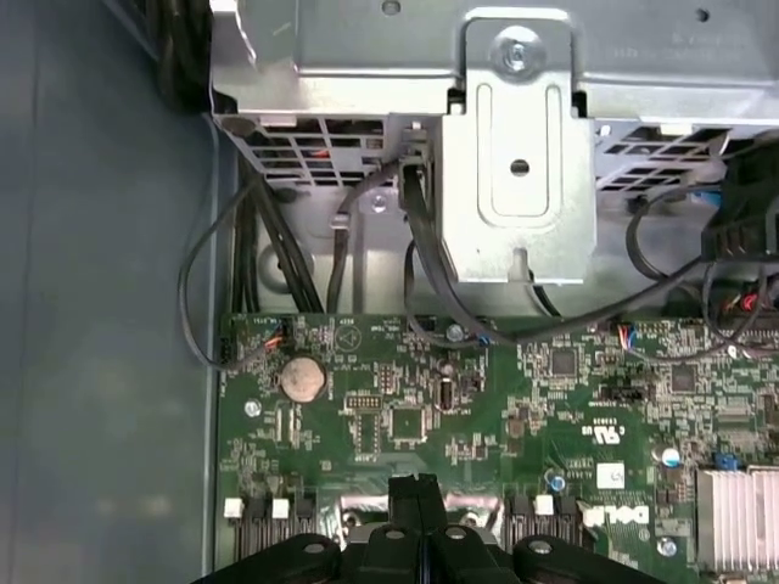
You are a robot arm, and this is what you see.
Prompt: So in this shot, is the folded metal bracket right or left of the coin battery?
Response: right

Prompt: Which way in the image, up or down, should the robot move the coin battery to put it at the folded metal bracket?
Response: up

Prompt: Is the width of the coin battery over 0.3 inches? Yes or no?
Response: yes

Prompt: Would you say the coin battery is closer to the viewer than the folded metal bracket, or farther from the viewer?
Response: farther

